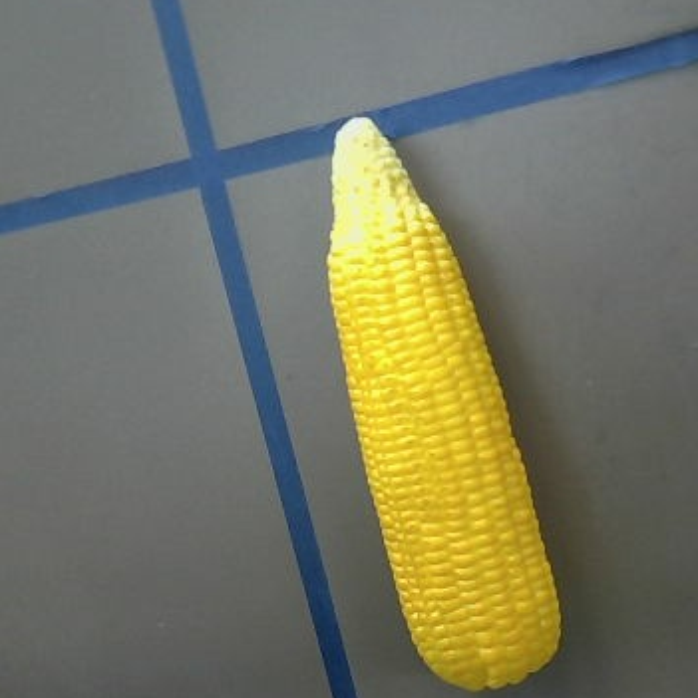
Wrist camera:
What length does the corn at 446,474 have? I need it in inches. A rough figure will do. 7
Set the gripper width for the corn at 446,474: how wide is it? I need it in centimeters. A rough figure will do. 5
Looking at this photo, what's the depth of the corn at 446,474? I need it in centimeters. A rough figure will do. 28
